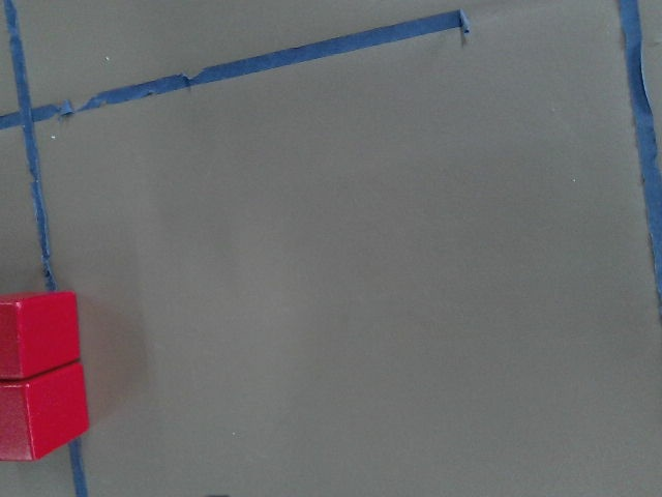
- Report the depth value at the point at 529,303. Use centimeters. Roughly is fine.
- 29 cm
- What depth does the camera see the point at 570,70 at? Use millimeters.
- 277 mm
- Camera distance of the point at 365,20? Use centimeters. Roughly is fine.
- 30 cm
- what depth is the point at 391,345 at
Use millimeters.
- 302 mm
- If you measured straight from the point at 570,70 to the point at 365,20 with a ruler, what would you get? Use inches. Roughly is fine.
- 5 in
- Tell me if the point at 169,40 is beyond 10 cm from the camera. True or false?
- true
